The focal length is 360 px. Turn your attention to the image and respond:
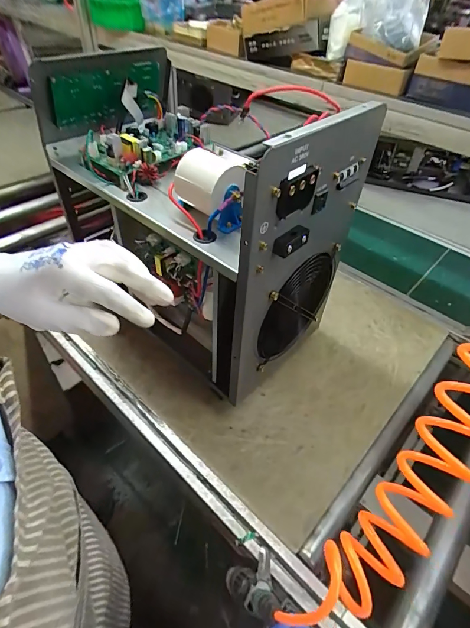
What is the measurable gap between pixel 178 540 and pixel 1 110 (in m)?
2.538

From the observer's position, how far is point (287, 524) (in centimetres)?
52.7

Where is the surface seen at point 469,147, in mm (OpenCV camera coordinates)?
(458, -325, 703)

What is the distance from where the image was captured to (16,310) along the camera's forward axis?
0.296 meters

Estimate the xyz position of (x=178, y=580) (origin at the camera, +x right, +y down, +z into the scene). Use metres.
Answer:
(-0.172, 0.810, 1.093)

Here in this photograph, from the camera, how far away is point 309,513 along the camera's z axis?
534 mm

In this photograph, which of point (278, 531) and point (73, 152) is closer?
point (278, 531)

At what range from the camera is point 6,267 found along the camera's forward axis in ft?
0.979

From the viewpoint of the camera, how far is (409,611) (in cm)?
48.3

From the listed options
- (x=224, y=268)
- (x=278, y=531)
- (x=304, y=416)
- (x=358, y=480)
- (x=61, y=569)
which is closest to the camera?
(x=61, y=569)

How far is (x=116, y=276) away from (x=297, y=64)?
2.730 ft

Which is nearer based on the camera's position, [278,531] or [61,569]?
[61,569]

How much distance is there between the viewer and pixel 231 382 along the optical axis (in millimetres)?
568

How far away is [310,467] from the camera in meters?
0.583

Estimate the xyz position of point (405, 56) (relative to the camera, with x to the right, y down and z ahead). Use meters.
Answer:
(0.355, -0.534, 0.745)

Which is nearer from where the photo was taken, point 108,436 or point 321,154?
point 321,154

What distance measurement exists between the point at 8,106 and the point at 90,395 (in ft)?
6.260

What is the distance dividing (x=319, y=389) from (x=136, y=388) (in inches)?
13.97

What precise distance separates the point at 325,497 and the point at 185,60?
1263mm

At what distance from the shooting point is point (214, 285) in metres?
0.541

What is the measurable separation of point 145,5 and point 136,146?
0.961 metres

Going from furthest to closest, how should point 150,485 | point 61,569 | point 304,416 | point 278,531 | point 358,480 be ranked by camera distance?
1. point 150,485
2. point 304,416
3. point 358,480
4. point 278,531
5. point 61,569

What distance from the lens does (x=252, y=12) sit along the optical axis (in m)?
0.897
